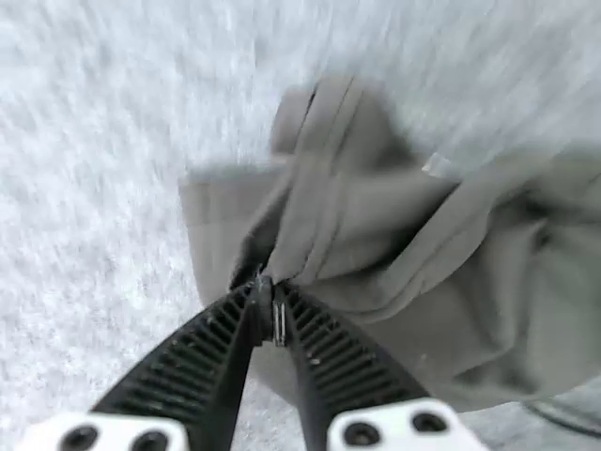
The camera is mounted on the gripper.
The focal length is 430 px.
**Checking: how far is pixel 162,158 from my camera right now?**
20.7 cm

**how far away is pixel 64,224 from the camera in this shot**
21.5 cm

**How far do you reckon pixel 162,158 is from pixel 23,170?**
6.7 cm

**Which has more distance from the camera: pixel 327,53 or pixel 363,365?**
pixel 327,53

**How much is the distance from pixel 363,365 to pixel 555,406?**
25.0 cm

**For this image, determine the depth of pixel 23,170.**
20.5 cm

